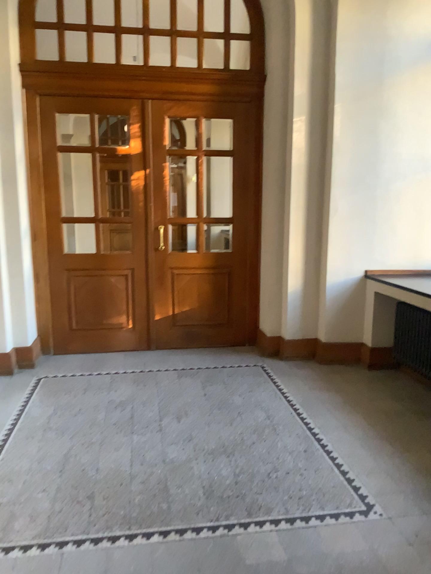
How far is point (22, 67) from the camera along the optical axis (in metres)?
4.47

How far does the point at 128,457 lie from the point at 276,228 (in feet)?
8.97

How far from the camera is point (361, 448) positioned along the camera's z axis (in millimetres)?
3121

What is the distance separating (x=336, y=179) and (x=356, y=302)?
122 centimetres

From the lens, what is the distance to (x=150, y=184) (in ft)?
16.2

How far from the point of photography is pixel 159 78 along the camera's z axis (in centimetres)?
475

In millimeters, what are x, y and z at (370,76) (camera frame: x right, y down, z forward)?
(1431, -1879, 4391)

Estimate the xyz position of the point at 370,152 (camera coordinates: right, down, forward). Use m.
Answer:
(1.47, -1.21, 4.50)

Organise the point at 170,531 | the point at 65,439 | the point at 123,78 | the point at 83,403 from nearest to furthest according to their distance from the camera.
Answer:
the point at 170,531
the point at 65,439
the point at 83,403
the point at 123,78

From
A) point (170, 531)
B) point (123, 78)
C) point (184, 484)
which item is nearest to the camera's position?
point (170, 531)

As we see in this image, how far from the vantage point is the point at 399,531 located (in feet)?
7.64

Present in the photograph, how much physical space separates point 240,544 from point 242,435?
109 cm

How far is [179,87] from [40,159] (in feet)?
5.11

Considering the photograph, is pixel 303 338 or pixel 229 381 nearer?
pixel 229 381

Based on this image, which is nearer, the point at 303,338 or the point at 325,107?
the point at 325,107

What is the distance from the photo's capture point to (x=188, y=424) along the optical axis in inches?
136

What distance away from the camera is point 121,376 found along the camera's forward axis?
441 cm

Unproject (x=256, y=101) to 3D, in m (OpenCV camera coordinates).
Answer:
(0.43, -1.86, 4.94)

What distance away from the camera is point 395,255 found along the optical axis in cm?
464

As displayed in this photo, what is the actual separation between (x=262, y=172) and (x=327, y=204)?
775 mm

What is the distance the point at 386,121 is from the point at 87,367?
3671 mm

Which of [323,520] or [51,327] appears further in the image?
[51,327]

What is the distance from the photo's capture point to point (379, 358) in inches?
182
